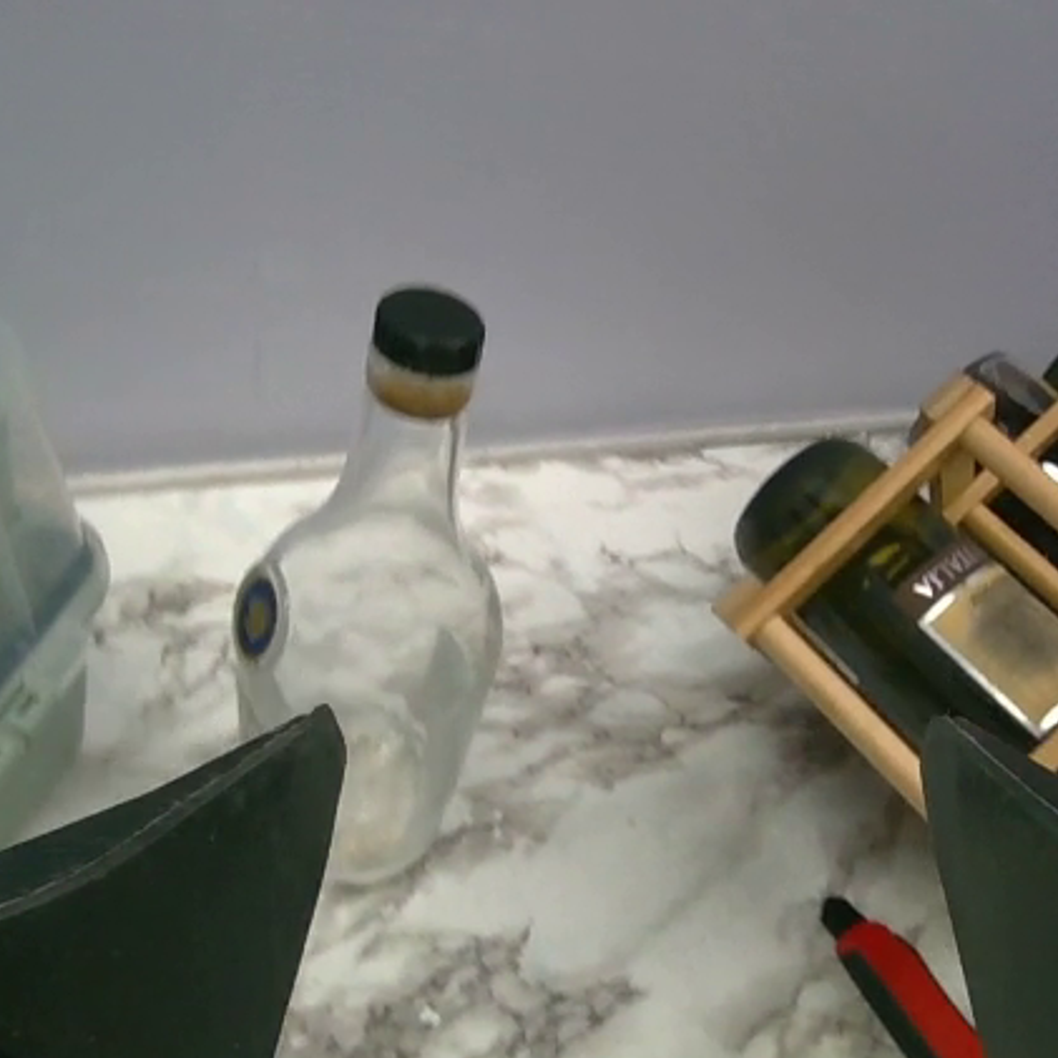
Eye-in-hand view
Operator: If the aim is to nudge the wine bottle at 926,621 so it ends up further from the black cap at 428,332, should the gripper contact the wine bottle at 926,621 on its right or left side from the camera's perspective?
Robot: left
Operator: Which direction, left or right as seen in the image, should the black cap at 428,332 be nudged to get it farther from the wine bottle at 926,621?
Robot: left
